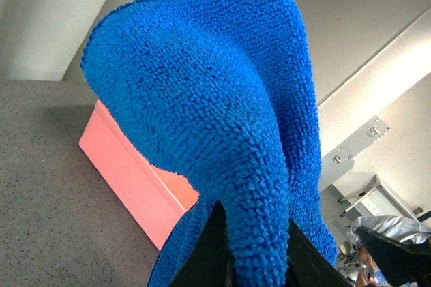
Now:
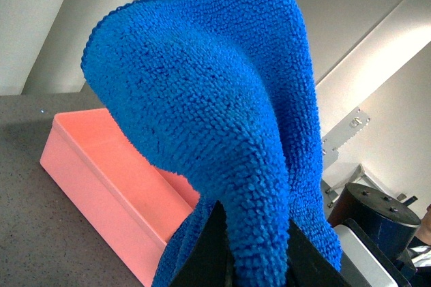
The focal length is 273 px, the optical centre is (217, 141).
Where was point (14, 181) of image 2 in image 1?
[57, 159]
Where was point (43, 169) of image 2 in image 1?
[82, 150]
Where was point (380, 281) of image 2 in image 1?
moved
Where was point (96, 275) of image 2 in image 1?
[129, 252]
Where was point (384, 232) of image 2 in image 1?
moved
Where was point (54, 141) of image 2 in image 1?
[95, 124]
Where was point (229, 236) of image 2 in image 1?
on the gripper
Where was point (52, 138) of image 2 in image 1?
[93, 121]
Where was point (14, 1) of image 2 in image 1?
out of view
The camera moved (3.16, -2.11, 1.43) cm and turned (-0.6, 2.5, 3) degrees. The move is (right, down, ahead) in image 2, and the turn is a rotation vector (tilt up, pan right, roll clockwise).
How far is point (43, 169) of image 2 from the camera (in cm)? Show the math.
In image 1: (82, 150)
Lens distortion: small
Without the rotation = (82, 150) rotated by (0.6, -2.5, -3) degrees = (68, 155)
Parallax in x = 68 - 43 = 25 px
Pixels from centre = 68 - 217 = -149 px
Depth = (focal length * move right - pixels from centre * move ahead) / parallax = (273 * 3.16 - (-149) * 1.43) / 25 = (862.68 - (-213.07)) / 25 = 1075.75 / 25 = 43.0 cm
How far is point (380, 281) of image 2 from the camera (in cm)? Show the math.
In image 1: it moved, so can't triangulate
Estimated depth ≈ 17.0 cm
